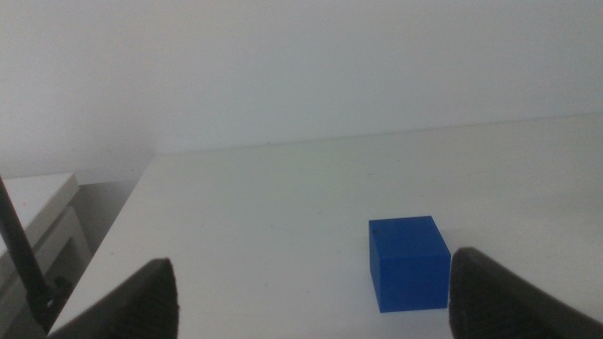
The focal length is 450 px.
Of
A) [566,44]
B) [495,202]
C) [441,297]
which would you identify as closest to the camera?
[441,297]

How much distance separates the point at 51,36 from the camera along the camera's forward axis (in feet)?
1.902

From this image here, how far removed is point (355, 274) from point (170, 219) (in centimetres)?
22.8

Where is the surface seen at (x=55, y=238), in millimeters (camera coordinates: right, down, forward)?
(-314, 88, 578)

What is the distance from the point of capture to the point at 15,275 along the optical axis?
0.463m

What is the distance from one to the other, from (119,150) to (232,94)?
0.616ft

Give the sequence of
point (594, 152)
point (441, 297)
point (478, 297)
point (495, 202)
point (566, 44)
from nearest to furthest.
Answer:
point (478, 297)
point (441, 297)
point (495, 202)
point (594, 152)
point (566, 44)

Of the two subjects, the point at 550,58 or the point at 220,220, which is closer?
the point at 220,220

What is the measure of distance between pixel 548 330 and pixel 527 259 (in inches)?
13.63

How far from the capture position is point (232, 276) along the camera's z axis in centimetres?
40.5

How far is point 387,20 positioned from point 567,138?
28.0 centimetres

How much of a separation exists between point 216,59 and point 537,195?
1.376 feet

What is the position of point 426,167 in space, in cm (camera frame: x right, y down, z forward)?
(15.5, -0.2, 55.7)

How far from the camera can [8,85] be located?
1.991 feet

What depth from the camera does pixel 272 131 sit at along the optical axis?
64.7 centimetres

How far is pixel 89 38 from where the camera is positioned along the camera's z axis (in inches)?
22.94

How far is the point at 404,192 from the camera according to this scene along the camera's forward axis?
0.508m

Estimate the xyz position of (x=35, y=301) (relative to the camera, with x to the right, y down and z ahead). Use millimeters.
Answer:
(-260, 129, 441)

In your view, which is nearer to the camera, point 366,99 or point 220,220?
point 220,220

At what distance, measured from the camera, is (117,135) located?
0.644m

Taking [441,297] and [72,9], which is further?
[72,9]

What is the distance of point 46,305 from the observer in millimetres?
440

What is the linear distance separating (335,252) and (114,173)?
15.85 inches
